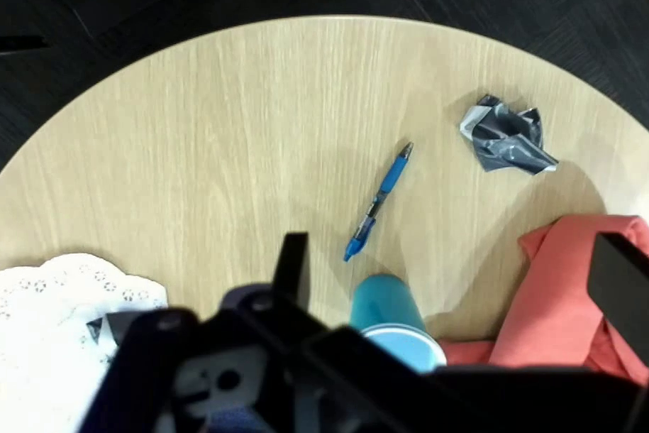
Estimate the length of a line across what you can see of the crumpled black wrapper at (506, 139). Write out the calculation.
Actual size ≈ 7.5 cm
Opposite edges: (488, 95), (518, 169)
Size in the image = √((518 - 488)² + (169 - 95)²) = 80 px
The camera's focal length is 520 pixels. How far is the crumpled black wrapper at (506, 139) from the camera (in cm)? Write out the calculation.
Distance from the camera = focal length × actual size / size in the image = 520 × 7.5 / 80 = 48.8 cm
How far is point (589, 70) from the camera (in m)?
1.334
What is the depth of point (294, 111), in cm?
48.4
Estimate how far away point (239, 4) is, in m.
1.213
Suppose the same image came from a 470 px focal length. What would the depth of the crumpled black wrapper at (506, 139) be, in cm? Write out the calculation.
Distance from the camera = focal length × actual size / size in the image = 470 × 7.5 / 80 = 44.1 cm
